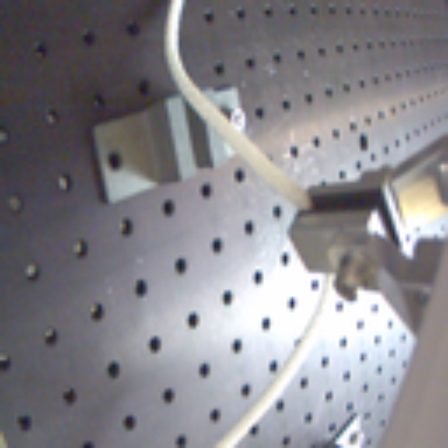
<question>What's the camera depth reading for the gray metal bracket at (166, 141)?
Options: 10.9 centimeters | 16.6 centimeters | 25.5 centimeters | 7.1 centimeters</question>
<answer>16.6 centimeters</answer>
